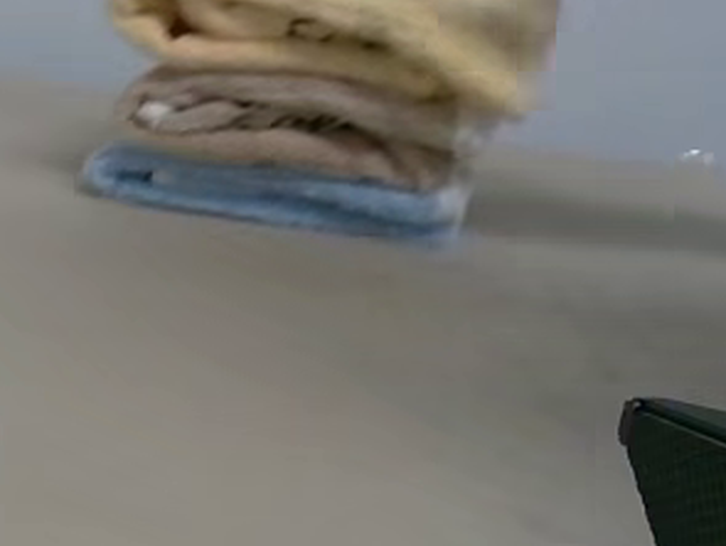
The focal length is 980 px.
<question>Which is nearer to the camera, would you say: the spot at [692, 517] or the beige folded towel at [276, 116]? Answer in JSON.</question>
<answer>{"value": "spot at [692, 517]"}</answer>
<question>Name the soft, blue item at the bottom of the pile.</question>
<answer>A folded cloth or towel</answer>
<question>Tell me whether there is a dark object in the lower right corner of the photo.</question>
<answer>Yes, there is.</answer>
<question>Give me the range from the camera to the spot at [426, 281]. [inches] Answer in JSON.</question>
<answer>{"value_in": 15.1}</answer>
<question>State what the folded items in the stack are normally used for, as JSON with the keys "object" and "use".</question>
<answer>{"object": "towel", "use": "drying the body or hands"}</answer>
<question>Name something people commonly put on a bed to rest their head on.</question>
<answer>A pillow</answer>
